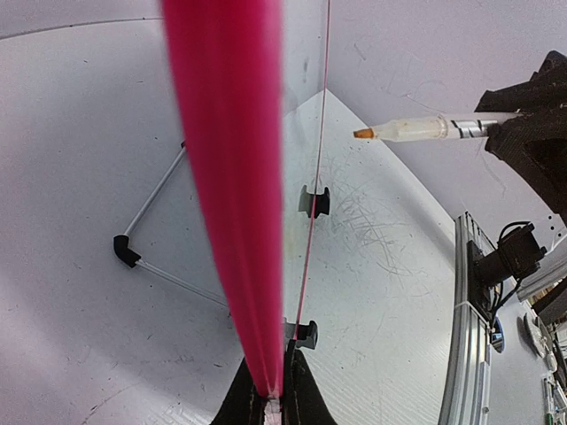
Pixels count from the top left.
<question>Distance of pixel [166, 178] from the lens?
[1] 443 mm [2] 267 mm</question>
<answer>[2] 267 mm</answer>
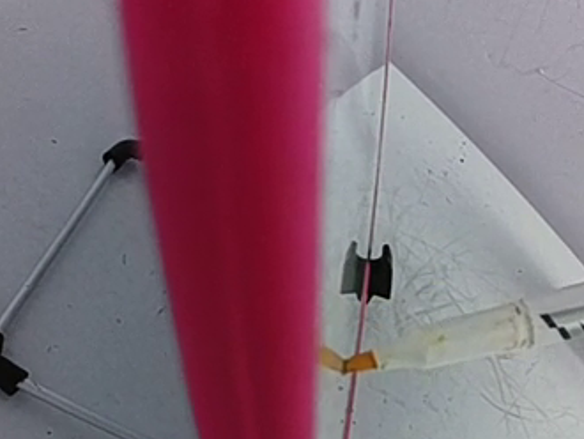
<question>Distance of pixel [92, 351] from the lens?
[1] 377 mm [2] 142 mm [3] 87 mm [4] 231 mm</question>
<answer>[4] 231 mm</answer>
